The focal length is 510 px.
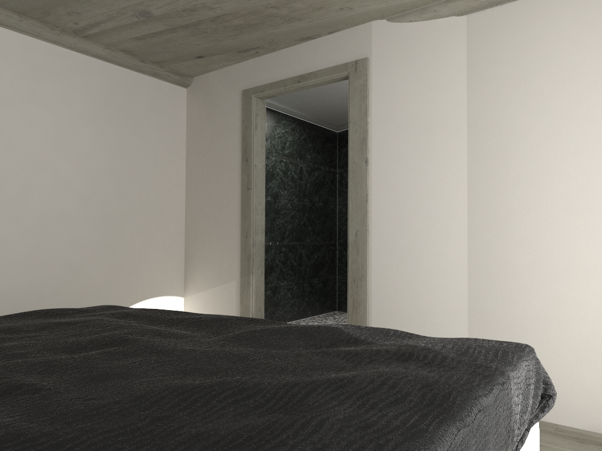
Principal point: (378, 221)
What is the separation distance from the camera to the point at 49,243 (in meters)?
4.09

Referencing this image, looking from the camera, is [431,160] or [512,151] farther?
[431,160]

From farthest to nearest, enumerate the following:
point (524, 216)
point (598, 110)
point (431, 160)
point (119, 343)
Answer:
point (431, 160)
point (524, 216)
point (598, 110)
point (119, 343)

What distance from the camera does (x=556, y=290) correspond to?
316cm

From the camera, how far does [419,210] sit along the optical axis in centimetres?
369

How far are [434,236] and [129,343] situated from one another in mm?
2357

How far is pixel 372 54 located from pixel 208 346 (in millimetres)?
2848

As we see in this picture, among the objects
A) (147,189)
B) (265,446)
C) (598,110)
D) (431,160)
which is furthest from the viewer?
(147,189)

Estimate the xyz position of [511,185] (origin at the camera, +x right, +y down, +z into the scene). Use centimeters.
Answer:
(87, -24, 335)

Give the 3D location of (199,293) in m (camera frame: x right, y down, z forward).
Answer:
(-1.79, 0.72, 5.14)

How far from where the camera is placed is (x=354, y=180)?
156 inches

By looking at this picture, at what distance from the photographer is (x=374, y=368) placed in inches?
53.5

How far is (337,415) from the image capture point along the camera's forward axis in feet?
3.22

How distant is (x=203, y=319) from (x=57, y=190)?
278 centimetres

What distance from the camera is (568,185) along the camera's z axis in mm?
3133

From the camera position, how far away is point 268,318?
6.51 metres

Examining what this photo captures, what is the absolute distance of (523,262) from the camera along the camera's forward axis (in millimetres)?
3287

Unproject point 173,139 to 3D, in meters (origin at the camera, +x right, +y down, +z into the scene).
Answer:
(-2.07, -0.83, 5.20)

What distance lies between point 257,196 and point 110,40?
1769 millimetres

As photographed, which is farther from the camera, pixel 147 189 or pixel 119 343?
pixel 147 189

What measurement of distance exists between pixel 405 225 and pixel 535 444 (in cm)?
223

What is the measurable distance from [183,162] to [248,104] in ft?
3.64

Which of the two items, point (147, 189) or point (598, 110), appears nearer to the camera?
point (598, 110)
